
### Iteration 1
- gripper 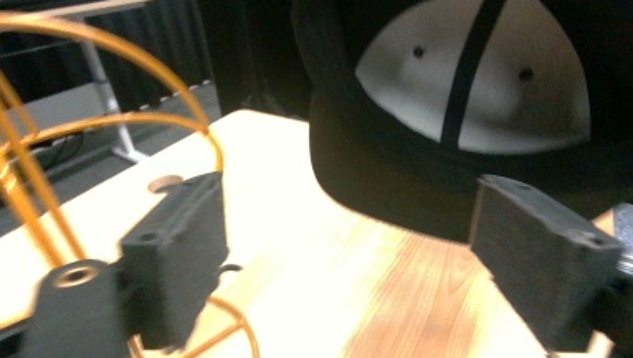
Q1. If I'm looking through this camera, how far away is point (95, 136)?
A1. Approximately 197.8 cm.

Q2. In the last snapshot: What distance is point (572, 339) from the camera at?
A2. Approximately 7.0 cm.

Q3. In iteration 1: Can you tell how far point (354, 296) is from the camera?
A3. Approximately 32.4 cm.


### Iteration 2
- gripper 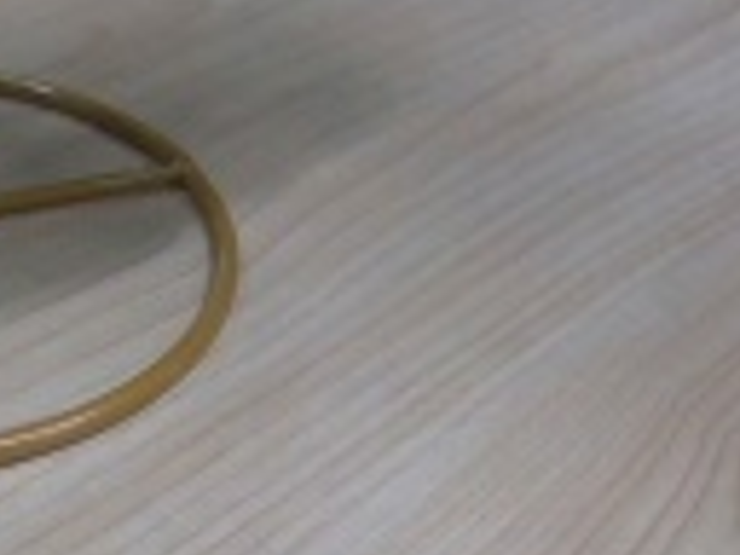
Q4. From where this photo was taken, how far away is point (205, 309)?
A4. Approximately 25.7 cm.

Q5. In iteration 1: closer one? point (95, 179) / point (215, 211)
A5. Point (215, 211).

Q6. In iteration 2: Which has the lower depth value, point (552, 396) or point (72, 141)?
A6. Point (552, 396).

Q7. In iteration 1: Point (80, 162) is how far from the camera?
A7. Approximately 176.7 cm.

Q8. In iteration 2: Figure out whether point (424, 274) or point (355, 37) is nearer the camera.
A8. Point (424, 274).

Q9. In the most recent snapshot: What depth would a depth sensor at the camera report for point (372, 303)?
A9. Approximately 27.7 cm.

